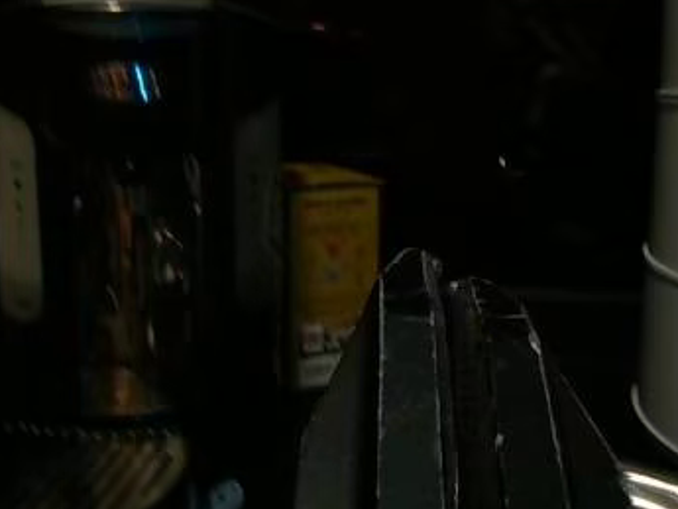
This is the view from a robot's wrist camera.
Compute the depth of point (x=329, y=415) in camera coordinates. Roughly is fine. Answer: 78 mm
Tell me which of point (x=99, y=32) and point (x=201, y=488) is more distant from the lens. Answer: point (x=201, y=488)
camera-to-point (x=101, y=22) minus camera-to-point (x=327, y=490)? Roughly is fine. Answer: 274 mm
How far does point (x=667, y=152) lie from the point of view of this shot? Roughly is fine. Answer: 435 mm
